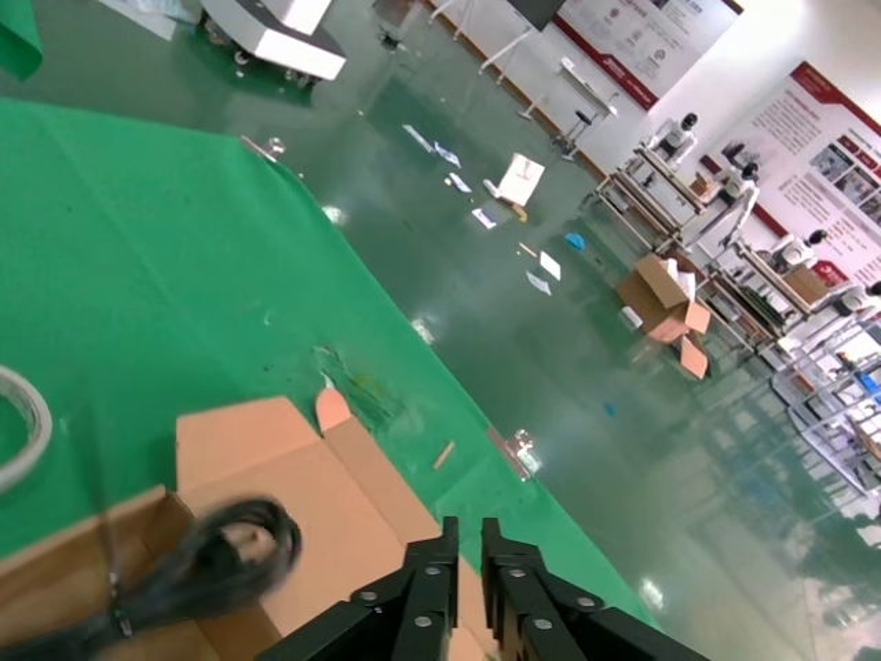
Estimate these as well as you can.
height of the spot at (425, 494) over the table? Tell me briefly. Relative to the table, the height of the spot at (425, 494) is 0 mm.
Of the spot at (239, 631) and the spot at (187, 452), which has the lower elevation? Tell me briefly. Of the spot at (239, 631) and the spot at (187, 452), the spot at (239, 631) is lower.
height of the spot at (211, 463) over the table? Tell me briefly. Relative to the table, the height of the spot at (211, 463) is 40 mm.
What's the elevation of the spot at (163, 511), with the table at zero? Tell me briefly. Relative to the table, the height of the spot at (163, 511) is 31 mm.
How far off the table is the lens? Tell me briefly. The camera is 357 mm above the table.
